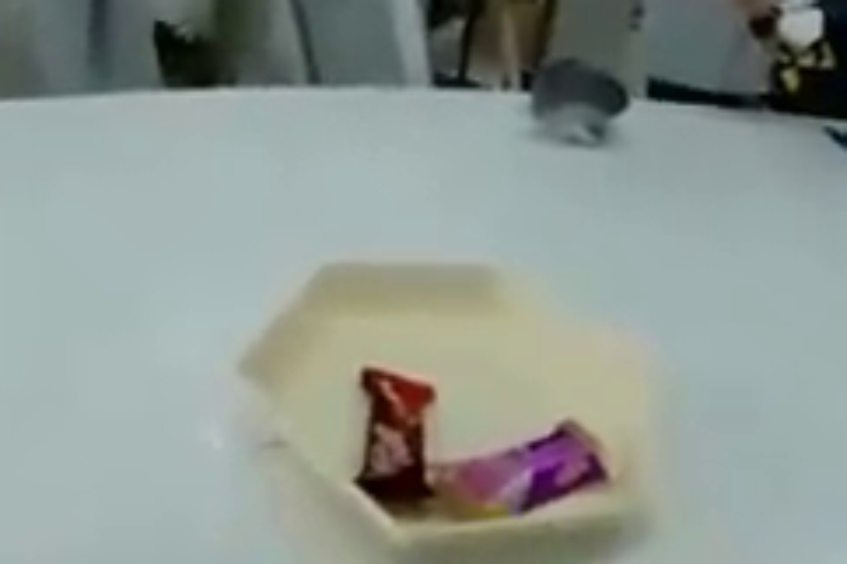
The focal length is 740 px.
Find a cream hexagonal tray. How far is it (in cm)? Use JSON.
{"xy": [519, 369], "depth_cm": 40.8}
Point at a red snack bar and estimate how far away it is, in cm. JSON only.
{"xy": [393, 464], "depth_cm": 30.6}
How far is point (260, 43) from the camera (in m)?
2.73
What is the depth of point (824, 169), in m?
1.03
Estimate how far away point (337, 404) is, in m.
0.35
